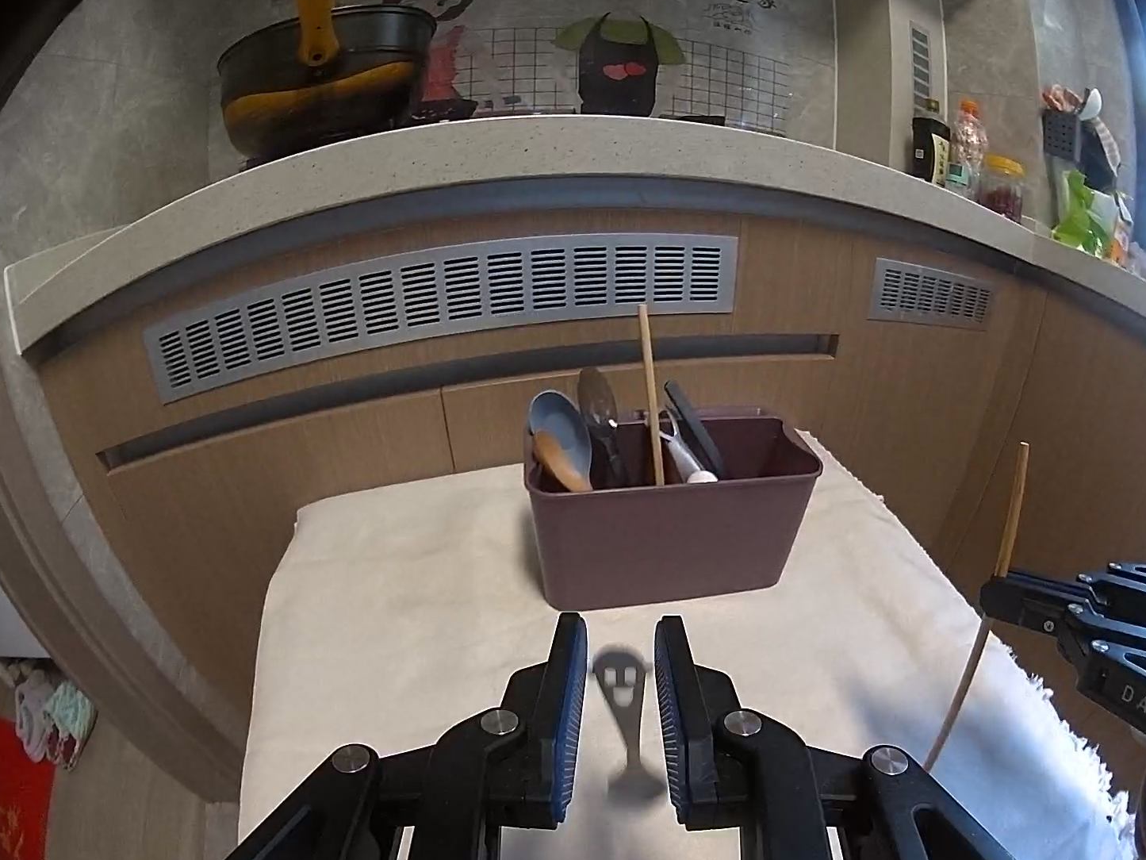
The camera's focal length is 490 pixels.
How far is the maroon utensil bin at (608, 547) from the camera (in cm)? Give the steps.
Physical span: about 17.3 cm
Edges: (534, 528), (812, 487)
Span in pixels = sqrt((812 - 534)^2 + (528 - 487)^2) = 281 px
Depth = focal length * physical span / span in pixels = 490 * 17.3 / 281 = 30.2 cm
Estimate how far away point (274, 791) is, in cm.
19.8
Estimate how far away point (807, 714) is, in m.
0.26
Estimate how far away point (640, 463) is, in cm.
34.1
